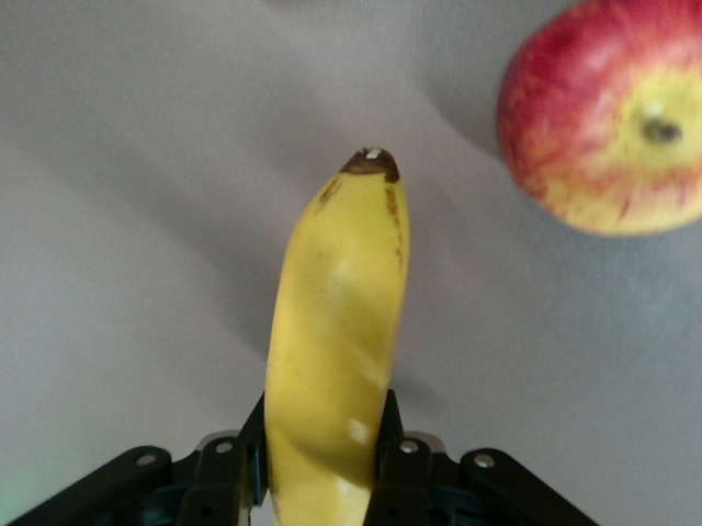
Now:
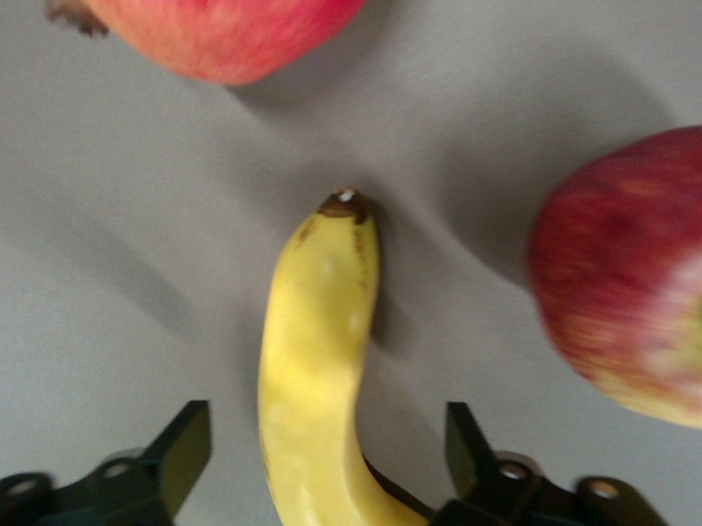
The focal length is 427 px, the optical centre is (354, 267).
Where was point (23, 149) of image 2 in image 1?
[46, 39]
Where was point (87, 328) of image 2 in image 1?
[108, 215]
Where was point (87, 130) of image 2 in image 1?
[103, 18]
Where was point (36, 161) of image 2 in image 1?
[58, 51]
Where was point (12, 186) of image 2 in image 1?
[38, 77]
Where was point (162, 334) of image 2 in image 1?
[175, 219]
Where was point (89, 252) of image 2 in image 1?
[108, 140]
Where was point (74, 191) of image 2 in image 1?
[93, 79]
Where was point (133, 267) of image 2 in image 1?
[148, 153]
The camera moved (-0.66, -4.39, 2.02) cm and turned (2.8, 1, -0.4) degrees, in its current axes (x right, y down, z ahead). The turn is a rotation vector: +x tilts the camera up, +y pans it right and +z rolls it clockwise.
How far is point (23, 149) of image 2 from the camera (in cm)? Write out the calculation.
Match in image 1: (46, 39)
Lens distortion: small
Without the rotation = (46, 39) rotated by (-2.8, -1, 0.4) degrees = (44, 60)
Parallax in y = 60 - 149 = -89 px
Pixels from centre = 60 - 267 = -207 px
Depth = (focal length * move down - pixels from centre * move ahead) / parallax = (427 * (-4.39) - (-207) * 2.02) / (-89) = (-1874.53 - (-418.14)) / (-89) = -1456.39 / (-89) = 16.4 cm
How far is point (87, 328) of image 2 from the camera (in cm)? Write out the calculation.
Match in image 1: (108, 215)
Lens distortion: small
Without the rotation = (108, 215) rotated by (-2.8, -1, 0.4) degrees = (100, 234)
Parallax in y = 234 - 328 = -94 px
Pixels from centre = 234 - 267 = -33 px
Depth = (focal length * move down - pixels from centre * move ahead) / parallax = (427 * (-4.39) - (-33) * 2.02) / (-94) = (-1874.53 - (-66.66)) / (-94) = -1807.87 / (-94) = 19.2 cm
